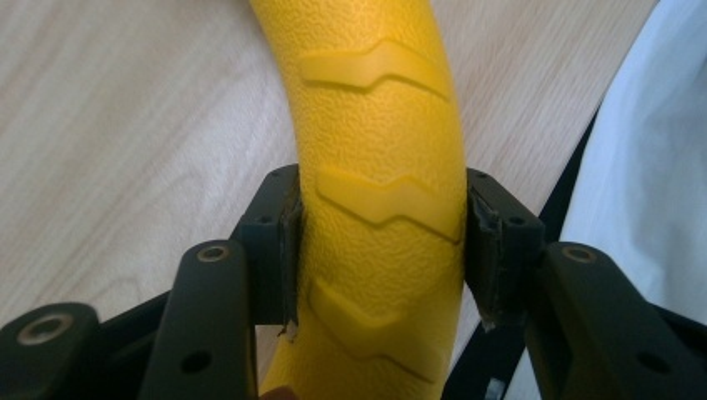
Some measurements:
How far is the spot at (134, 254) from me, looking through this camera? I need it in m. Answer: 0.112 m
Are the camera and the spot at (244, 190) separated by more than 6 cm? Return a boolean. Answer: true
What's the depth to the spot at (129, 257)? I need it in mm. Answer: 112 mm
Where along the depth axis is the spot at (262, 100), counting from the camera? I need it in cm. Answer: 11.6 cm
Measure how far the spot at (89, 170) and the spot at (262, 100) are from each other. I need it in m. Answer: 0.058 m
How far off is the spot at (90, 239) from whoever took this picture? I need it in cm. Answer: 11.1 cm
